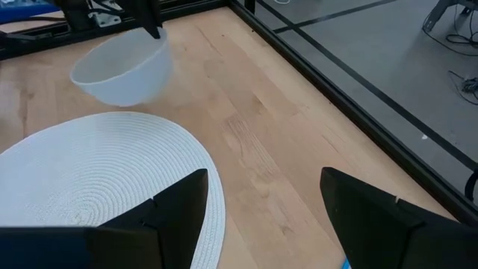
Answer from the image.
The white bowl at pixel (116, 62) measures 13.0 centimetres across.
